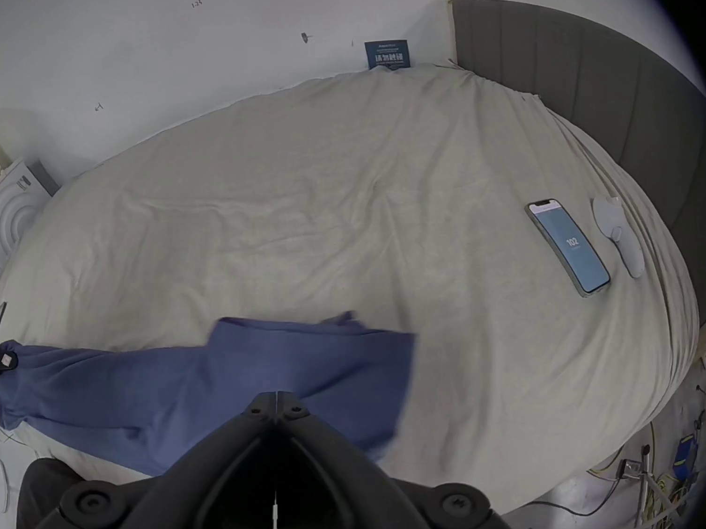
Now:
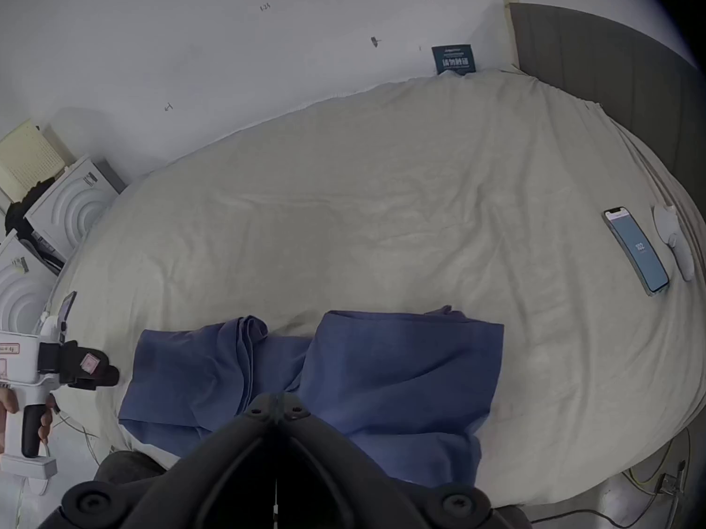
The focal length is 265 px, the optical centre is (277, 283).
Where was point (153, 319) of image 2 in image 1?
[60, 330]
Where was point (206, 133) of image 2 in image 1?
[134, 133]
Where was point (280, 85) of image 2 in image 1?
[207, 83]
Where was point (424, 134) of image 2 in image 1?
[331, 130]
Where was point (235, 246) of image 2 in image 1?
[131, 255]
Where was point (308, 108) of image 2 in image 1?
[230, 106]
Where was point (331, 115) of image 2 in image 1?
[248, 113]
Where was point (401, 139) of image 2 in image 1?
[307, 136]
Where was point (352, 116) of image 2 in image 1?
[267, 114]
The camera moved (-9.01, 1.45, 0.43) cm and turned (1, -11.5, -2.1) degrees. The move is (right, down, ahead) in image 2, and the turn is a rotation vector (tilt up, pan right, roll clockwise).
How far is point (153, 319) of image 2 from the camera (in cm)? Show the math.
Match in image 1: (60, 330)
Lens distortion: too large to triangulate
Depth ≈ 43.2 cm
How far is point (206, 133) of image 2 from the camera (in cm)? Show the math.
Match in image 1: (134, 133)
Lens distortion: too large to triangulate
Depth ≈ 116.1 cm
